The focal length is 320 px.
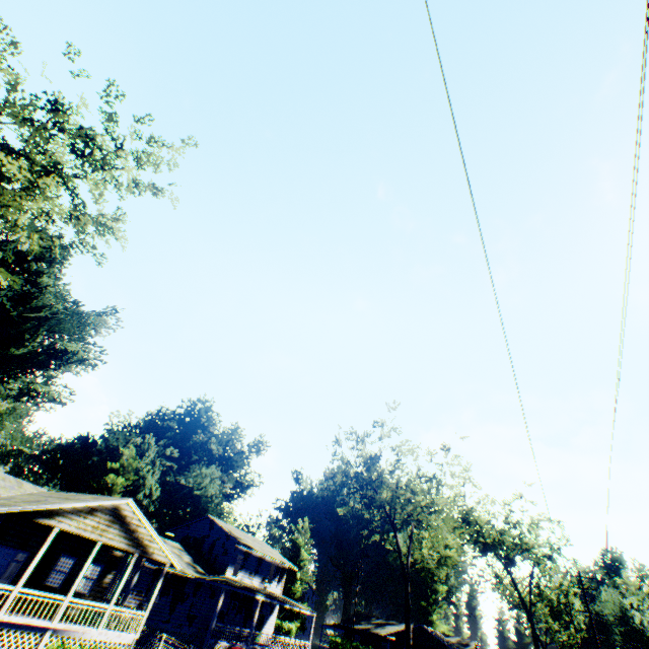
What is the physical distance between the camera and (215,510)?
1929 inches

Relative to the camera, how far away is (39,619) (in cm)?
1625

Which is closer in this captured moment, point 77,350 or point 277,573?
point 277,573

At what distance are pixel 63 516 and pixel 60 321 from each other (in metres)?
31.9

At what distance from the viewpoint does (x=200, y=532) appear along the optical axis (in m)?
37.6

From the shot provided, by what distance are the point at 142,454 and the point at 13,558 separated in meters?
31.7

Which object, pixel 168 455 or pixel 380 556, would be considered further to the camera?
pixel 380 556

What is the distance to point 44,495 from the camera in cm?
2027

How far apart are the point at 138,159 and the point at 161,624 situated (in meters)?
34.5

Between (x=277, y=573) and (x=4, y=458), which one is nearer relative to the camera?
(x=277, y=573)

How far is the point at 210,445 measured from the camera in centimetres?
5544

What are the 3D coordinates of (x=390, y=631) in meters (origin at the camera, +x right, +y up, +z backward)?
(11.19, -51.67, -54.66)

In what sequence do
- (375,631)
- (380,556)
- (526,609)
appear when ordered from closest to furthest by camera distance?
(526,609) → (375,631) → (380,556)

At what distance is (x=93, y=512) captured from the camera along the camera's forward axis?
17953mm

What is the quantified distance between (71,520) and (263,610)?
95.3 feet

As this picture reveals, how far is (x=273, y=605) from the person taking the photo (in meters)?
37.1

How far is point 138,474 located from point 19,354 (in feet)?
72.1

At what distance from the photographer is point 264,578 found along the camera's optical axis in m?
36.8

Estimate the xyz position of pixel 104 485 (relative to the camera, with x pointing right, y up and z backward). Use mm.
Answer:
(-26238, -19209, -38781)

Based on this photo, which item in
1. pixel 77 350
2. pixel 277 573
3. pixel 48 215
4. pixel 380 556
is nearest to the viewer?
pixel 48 215

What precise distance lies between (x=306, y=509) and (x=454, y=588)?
40.0 m

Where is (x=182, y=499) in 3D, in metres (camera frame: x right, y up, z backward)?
(-22.50, -27.63, -51.25)

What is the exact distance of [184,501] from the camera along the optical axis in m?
49.0
